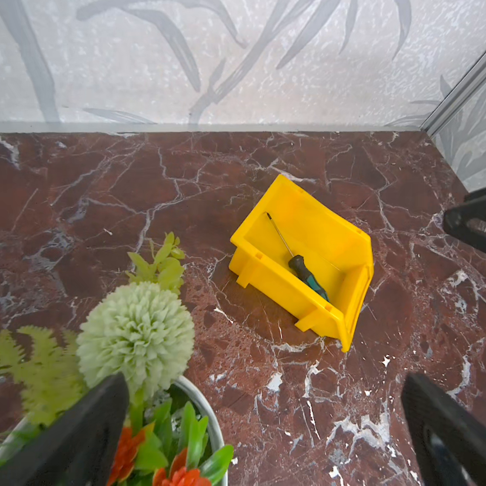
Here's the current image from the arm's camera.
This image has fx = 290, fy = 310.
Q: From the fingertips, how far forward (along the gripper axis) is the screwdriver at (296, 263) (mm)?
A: 260 mm
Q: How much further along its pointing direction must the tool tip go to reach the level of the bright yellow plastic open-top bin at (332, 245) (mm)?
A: 282 mm
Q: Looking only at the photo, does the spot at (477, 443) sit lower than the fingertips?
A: Yes
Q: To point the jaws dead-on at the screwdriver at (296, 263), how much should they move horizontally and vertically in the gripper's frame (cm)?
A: 4.3 cm to the right / 12.5 cm down
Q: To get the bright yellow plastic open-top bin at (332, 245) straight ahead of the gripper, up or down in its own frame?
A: Down
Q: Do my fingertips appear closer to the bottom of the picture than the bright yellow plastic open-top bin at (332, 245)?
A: Yes
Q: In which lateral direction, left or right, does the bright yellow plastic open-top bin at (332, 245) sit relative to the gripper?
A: Right
